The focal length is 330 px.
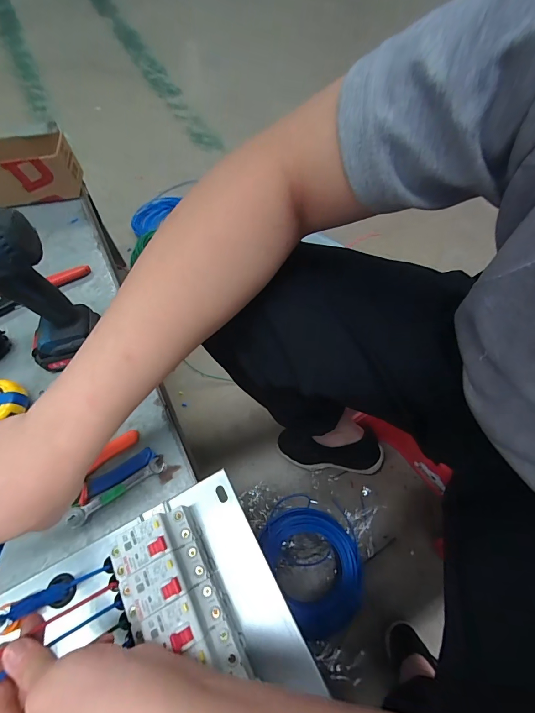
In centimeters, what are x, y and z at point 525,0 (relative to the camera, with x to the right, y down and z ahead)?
(13.1, -18.1, 16.8)

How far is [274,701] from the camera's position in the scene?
22.1 centimetres

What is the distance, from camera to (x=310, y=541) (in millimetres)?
747

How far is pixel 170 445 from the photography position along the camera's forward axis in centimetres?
42.5

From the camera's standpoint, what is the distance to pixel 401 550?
74.0 centimetres

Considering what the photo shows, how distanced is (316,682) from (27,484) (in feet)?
1.01

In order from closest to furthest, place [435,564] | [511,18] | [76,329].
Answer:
[511,18]
[76,329]
[435,564]

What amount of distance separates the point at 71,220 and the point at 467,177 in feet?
2.21

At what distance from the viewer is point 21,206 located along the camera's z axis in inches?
25.40

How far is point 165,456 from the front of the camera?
1.378 ft

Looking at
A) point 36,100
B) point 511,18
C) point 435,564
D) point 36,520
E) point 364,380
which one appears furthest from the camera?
point 36,100

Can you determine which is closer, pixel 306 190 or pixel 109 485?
pixel 306 190

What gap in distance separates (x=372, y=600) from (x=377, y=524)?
14.6 centimetres

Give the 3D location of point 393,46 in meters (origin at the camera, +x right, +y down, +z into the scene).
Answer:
(0.079, -0.193, 0.206)

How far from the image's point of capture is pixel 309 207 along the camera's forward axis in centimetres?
26.0

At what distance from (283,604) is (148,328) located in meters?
0.31

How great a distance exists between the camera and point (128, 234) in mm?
1337

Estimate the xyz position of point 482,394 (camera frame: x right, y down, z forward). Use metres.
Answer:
(0.242, 0.043, 0.372)

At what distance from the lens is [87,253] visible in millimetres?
590

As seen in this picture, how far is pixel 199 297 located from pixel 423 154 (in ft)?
0.59

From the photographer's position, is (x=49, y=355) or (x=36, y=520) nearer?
(x=36, y=520)

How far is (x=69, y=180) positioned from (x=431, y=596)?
1116mm
